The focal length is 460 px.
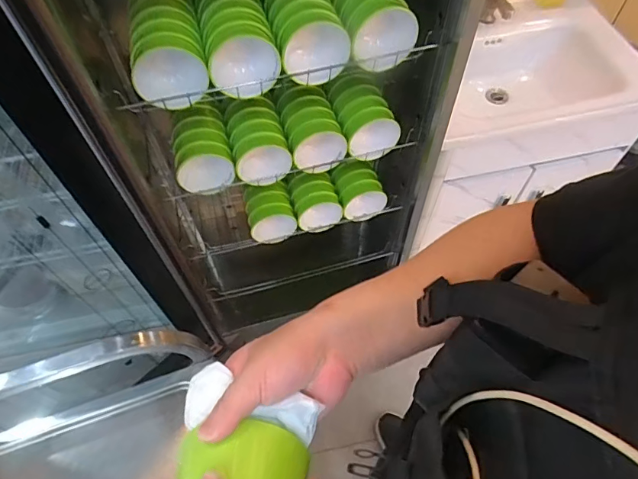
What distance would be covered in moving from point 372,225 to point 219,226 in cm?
62.5

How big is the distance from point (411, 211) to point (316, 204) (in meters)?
0.294

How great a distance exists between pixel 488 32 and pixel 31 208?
1.190 m

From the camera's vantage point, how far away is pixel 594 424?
0.214 metres

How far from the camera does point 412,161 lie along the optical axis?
1.065 meters

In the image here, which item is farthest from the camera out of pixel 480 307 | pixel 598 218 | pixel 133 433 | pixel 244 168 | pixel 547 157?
pixel 547 157

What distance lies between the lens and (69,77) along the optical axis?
21.95 inches

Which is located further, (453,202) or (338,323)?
(453,202)

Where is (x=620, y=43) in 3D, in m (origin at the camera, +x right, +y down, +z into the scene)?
(0.834, -0.541, 1.263)

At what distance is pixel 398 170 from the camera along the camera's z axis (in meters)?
1.100

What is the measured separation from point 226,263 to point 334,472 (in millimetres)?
775

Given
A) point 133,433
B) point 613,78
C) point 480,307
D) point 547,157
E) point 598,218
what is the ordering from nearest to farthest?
point 480,307, point 598,218, point 133,433, point 547,157, point 613,78

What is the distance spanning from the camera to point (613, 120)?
1.085 meters

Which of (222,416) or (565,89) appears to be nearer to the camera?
(222,416)

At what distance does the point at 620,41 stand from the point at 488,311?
1369 millimetres

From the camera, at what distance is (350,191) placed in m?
1.126

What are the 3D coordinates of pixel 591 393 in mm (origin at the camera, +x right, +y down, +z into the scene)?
(138, 78, 231)

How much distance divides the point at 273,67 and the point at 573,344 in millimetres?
615

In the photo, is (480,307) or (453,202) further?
(453,202)

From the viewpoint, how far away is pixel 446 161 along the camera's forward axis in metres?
1.089

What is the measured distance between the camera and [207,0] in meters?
0.739

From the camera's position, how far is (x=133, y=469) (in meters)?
0.719

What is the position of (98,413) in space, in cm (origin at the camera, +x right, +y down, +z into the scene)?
(-36.1, 28.6, 74.9)
